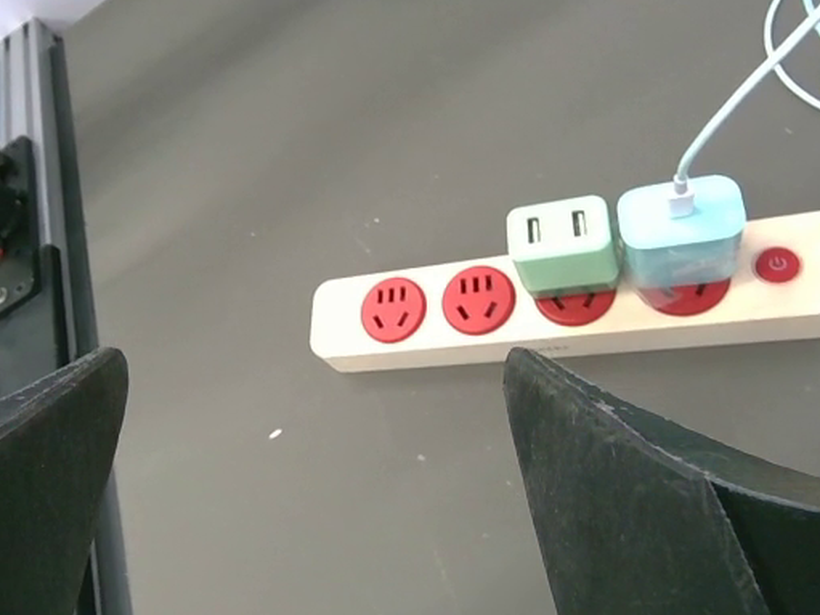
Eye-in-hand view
With the gripper as reference, the white socket strip at (x=759, y=310) sits to the right.
To be level with the teal charger at (x=671, y=251), the gripper must still advance eight centimetres.
Compared with the jaws, the teal charger at (x=671, y=251) is off to the right.
